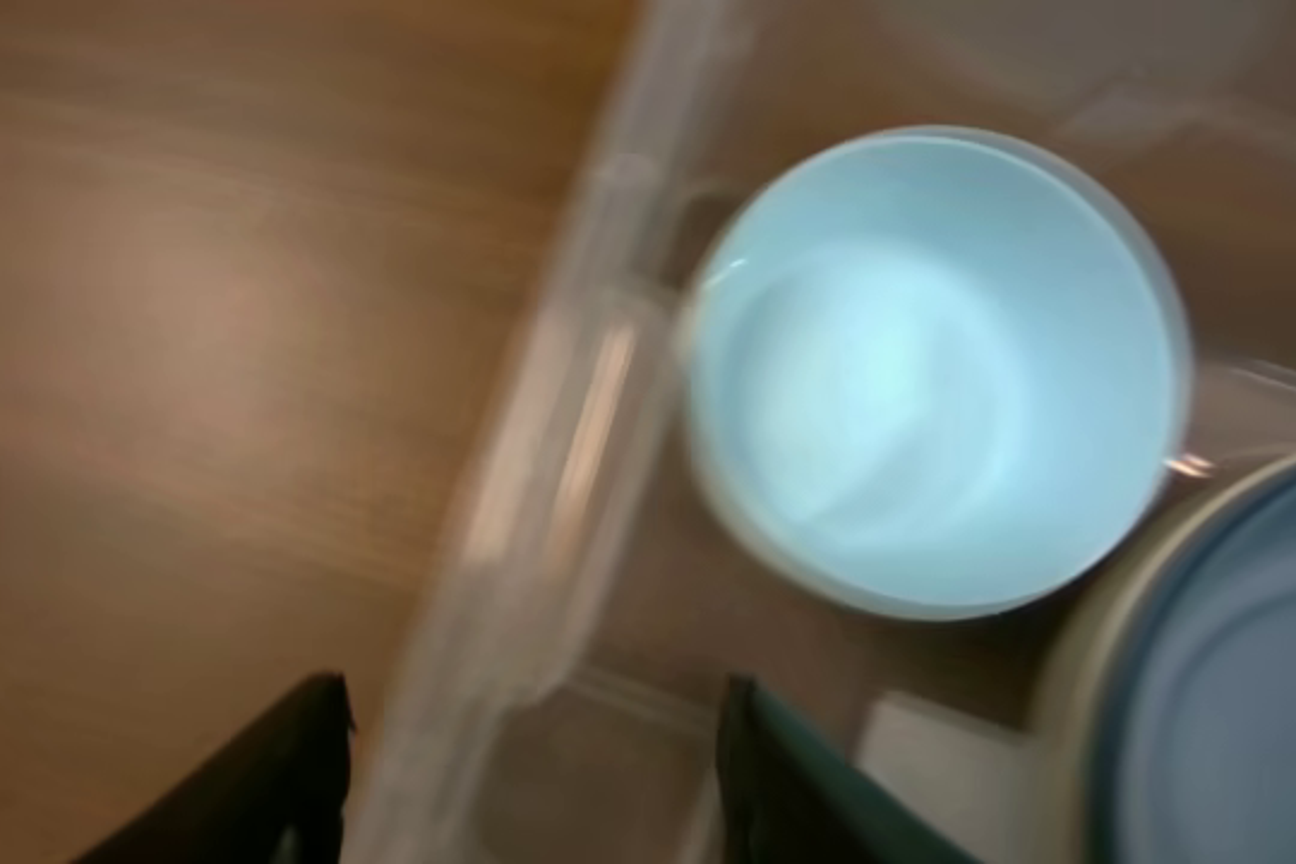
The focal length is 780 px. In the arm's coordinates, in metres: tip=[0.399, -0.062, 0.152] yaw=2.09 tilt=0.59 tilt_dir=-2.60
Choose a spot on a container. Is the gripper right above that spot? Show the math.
Container: pixel (598, 610)
Where the gripper would land: (541, 602)
Gap right in the image ≈ 0.019 m
Gap up in the image ≈ -0.003 m
Image right, in the arm's axes = (cos(yaw), sin(yaw)) = (cos(2.09), sin(2.09)) = (-0.496, 0.868)
Image up, in the arm's axes = (-sin(yaw), cos(yaw)) = (-0.868, -0.496)
Move = gap right × image right + gap up × image up = 0.019 × (-0.496, 0.868) + (-0.003) × (-0.868, -0.496) = (-0.007, 0.018) m
Target = tip + move = (0.399, -0.062) + (-0.007, 0.018) = (0.392, -0.044) m
Distance to move = √((-0.007)² + 0.018²) = 0.019 m
Lined up (within 0.02 m)? 0.019 < 0.02, so yes
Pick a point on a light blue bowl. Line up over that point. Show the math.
Light blue bowl: pixel (939, 368)
Where the gripper would land: (541, 602)
Gap right in the image ≈ 0.118 m
Gap up in the image ≈ 0.071 m
Image right, in the arm's axes = (cos(yaw), sin(yaw)) = (cos(2.09), sin(2.09)) = (-0.496, 0.868)
Image up, in the arm's axes = (-sin(yaw), cos(yaw)) = (-0.868, -0.496)
Move = gap right × image right + gap up × image up = 0.118 × (-0.496, 0.868) + 0.071 × (-0.868, -0.496) = (-0.120, 0.067) m
Target = tip + move = (0.399, -0.062) + (-0.120, 0.067) = (0.279, 0.005) m
Distance to move = √((-0.120)² + 0.067²) = 0.137 m
Lined up already (within 0.02 m)? 0.137 ≥ 0.02, so no
